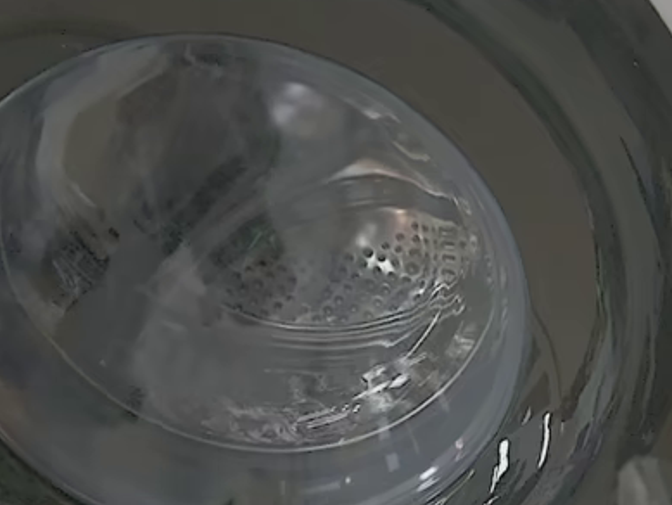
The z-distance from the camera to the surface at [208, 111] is 422 millimeters.
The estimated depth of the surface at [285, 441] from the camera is 505 millimeters.
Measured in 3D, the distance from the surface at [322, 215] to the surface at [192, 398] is 136 millimeters.
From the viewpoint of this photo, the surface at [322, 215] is 451 millimeters away.
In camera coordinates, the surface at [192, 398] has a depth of 497 millimeters.
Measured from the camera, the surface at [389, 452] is 486 millimeters away.
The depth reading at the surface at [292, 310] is 479 millimeters.
